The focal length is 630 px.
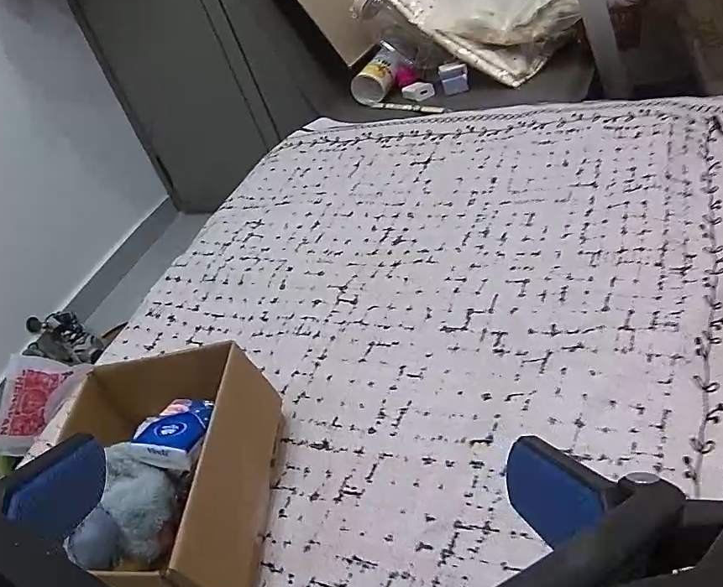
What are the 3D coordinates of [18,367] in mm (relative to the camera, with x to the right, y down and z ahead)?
(-807, 179, 1319)

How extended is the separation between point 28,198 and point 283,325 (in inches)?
48.64

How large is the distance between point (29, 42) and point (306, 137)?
42.32 inches

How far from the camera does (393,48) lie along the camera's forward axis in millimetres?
1066

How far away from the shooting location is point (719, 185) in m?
0.537

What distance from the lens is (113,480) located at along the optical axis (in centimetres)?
43.7

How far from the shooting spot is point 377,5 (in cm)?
102.7

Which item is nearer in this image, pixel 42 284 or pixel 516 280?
pixel 516 280

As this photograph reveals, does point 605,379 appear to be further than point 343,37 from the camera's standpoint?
No

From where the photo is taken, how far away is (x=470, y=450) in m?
0.421

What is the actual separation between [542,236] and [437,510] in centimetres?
29.4

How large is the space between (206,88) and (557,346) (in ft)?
4.639

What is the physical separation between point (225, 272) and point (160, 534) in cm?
35.6

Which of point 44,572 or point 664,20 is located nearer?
point 44,572

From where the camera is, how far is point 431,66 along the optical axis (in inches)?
39.62

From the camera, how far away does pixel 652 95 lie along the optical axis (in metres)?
0.928

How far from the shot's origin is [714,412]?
0.376 metres

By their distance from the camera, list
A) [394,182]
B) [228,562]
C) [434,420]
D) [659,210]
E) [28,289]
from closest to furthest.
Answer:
1. [228,562]
2. [434,420]
3. [659,210]
4. [394,182]
5. [28,289]

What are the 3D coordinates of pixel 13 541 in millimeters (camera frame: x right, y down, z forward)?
(-43, 32, 65)

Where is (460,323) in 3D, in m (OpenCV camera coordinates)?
(0.084, 0.025, 0.525)

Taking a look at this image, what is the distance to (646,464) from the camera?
36.5cm

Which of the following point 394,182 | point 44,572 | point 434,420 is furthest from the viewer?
point 394,182

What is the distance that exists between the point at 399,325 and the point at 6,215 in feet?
4.338
